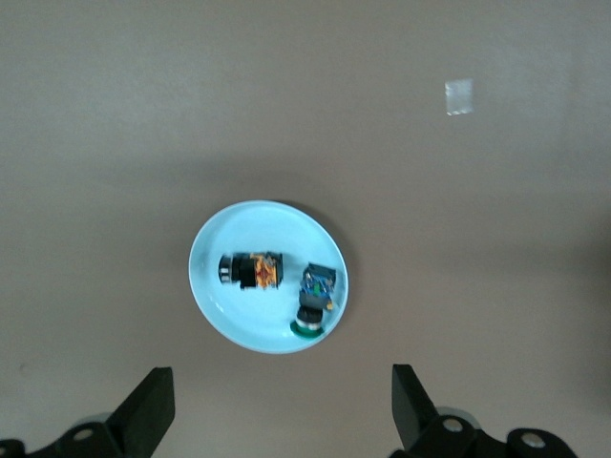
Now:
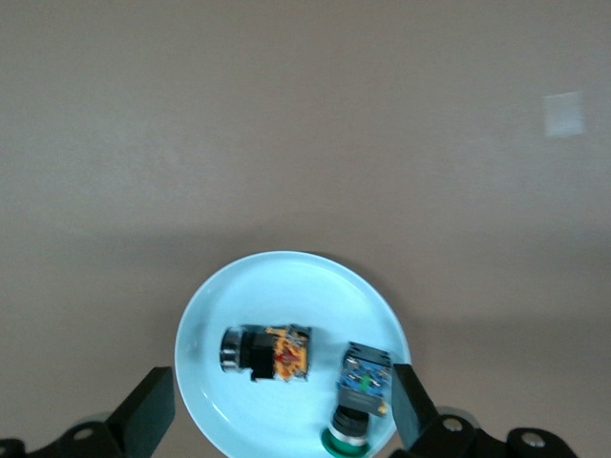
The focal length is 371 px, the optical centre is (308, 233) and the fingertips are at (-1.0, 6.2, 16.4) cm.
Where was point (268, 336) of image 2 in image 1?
[251, 260]
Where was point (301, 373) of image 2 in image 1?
[274, 284]
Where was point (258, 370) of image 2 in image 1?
[245, 282]
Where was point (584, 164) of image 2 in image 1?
[472, 134]
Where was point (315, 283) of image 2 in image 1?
[284, 223]
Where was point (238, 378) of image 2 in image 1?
[232, 287]
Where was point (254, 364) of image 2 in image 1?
[242, 278]
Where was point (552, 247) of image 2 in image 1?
[449, 196]
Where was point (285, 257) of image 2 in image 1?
[263, 204]
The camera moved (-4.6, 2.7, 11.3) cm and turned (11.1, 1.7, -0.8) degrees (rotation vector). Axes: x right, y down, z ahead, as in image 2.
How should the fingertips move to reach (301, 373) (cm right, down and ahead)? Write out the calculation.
In image 1: (274, 284)
Lens distortion: small
Corrected for the turn = (274, 284) rotated by (-11.1, -1.7, 0.8) degrees = (260, 360)
Parallax in x = 260 - 301 = -41 px
Pixels from centre = 260 - 308 = -48 px
Depth = (focal length * move right - pixels from centre * move ahead) / parallax = (371 * (-4.6) - (-48) * 11.3) / (-41) = (-1706.6 - (-542.4)) / (-41) = -1164.2 / (-41) = 28.4 cm
Right of the camera = (x - centre x) * depth / focal length = (301 - 308) * 28.4 / 371 = -0.5 cm
Down from the camera = (y - centre y) * depth / focal length = (373 - 233) * 28.4 / 371 = 10.7 cm
From the fingertips = (right, down, depth) - fingertips = (-0.5, 10.7, 28.4) - (-1.0, 6.2, 16.4) = (0.5, 4.5, 12.0) cm
Would the fingertips close on that exact spot? no
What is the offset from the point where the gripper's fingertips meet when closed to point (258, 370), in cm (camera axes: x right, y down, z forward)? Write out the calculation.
In image 1: (245, 282)
Lens distortion: small
Corrected for the turn = (245, 282) rotated by (-11.1, -1.7, 0.8) degrees = (229, 358)
Parallax in x = 229 - 258 = -29 px
Pixels from centre = 229 - 308 = -79 px
Depth = (focal length * move right - pixels from centre * move ahead) / parallax = (371 * (-4.6) - (-79) * 11.3) / (-29) = (-1706.6 - (-892.7)) / (-29) = -813.9 / (-29) = 28.1 cm
Right of the camera = (x - centre x) * depth / focal length = (258 - 308) * 28.1 / 371 = -3.8 cm
Down from the camera = (y - centre y) * depth / focal length = (370 - 233) * 28.1 / 371 = 10.4 cm
From the fingertips = (right, down, depth) - fingertips = (-3.8, 10.4, 28.1) - (-1.0, 6.2, 16.4) = (-2.8, 4.2, 11.7) cm
Would the fingertips close on that exact spot? no
